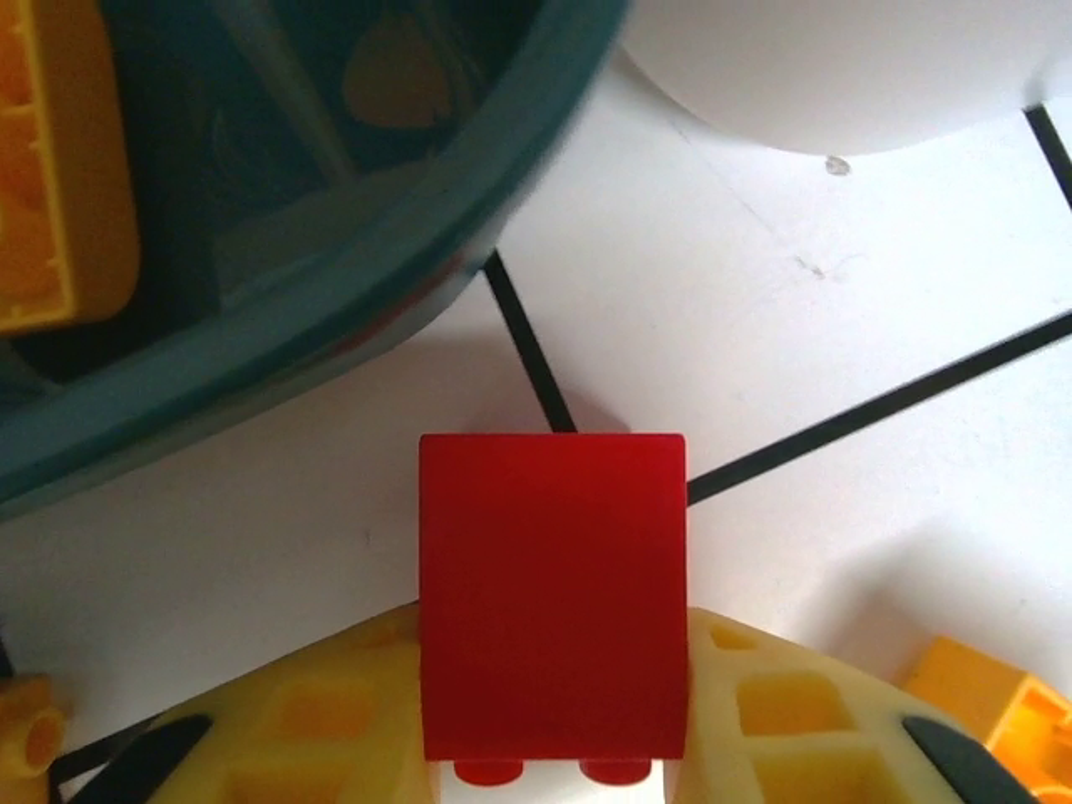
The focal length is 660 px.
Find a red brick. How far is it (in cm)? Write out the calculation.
Position in the image: (553, 572)
Edges: (554, 434), (554, 759)
Apparent span = 759 − 434 = 325 px
True span ≈ 3.6 cm
Distance from the camera = focal length × true span ÷ apparent span = 660 × 3.6 ÷ 325 = 7.3 cm
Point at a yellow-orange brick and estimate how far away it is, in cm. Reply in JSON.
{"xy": [51, 168], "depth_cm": 8.6}
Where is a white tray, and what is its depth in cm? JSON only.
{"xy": [838, 69], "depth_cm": 11.0}
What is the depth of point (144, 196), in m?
0.108
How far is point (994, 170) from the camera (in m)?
0.115
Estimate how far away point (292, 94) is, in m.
0.110
